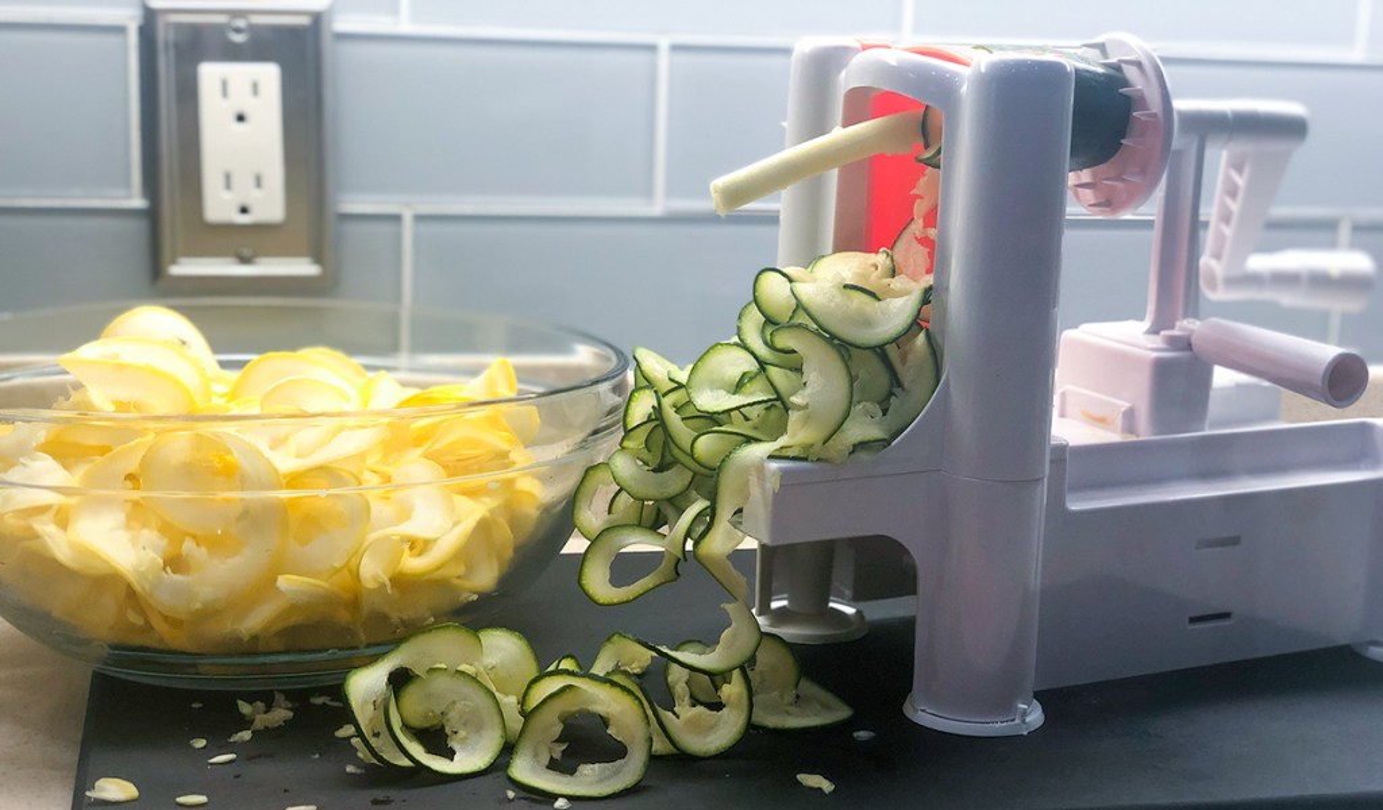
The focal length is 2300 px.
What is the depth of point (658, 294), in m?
1.071
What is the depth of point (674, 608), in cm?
83.3
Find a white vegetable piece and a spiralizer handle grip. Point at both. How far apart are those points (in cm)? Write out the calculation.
White vegetable piece: at (816, 158), depth ≈ 72.3 cm
Spiralizer handle grip: at (1282, 359), depth ≈ 75.2 cm
Gap across the image ≈ 16.7 cm
Depth gap = 75.2 - 72.3 = 2.9 cm
Total distance = sqrt(gap across the image^2 + depth gap^2) = sqrt(16.7^2 + 2.9^2) = 16.9 cm
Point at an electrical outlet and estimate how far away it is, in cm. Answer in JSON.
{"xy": [241, 142], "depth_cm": 99.0}
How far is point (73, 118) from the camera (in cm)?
99.3
